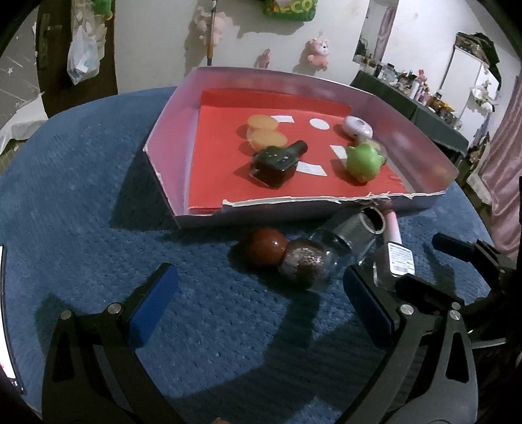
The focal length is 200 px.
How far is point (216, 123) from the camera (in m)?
0.24
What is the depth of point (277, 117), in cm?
27.8
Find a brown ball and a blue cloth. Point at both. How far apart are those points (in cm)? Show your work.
Brown ball: at (267, 243), depth ≈ 11.9 cm
Blue cloth: at (240, 348), depth ≈ 9.5 cm
Gap across the image ≈ 6.1 cm
Depth gap = 11.9 − 9.5 = 2.4 cm
Total distance = √(gap across the image² + depth gap²) = √(6.1² + 2.4²) = 6.6 cm
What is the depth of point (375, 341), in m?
0.06
